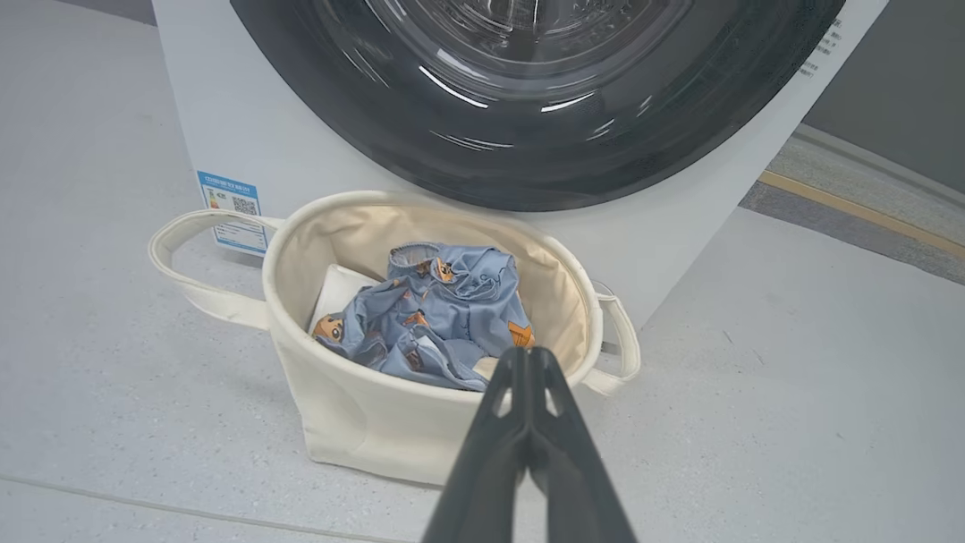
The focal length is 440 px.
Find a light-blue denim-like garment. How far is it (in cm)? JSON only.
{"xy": [434, 292], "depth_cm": 42.2}
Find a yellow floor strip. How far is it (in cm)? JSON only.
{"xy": [848, 207], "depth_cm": 121.9}
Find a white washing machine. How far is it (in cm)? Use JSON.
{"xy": [593, 117], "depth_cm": 41.2}
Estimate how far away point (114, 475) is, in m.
0.401
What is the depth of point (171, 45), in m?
0.395
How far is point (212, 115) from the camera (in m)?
0.446
